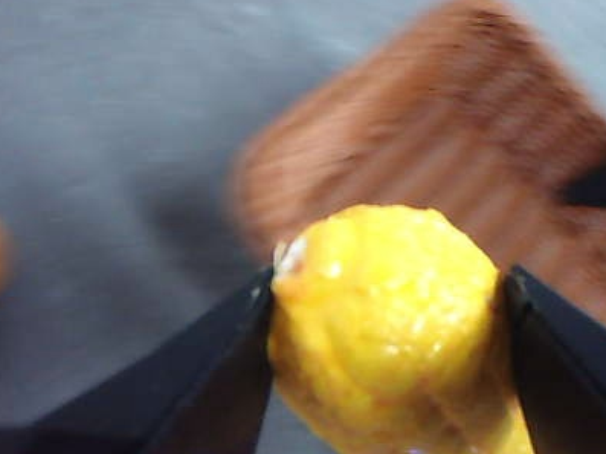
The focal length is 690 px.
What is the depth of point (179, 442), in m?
0.085
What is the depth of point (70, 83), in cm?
48.4
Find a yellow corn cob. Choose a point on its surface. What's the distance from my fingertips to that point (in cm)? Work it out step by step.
Where the fingertips would meet: at (391, 291), depth ≈ 13.3 cm
Yellow corn cob: at (388, 341), depth ≈ 10.6 cm
Ahead = object depth − fingertip depth = 10.6 − 13.3 = -2.7 cm
Right of the fingertips ≈ 0.0 cm
Down from the fingertips ≈ 0.2 cm
Straight-line distance = √(ahead² + right² + down²) = √((-2.7)² + 0.0² + 0.2²) = 2.7 cm
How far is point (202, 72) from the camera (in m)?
0.534
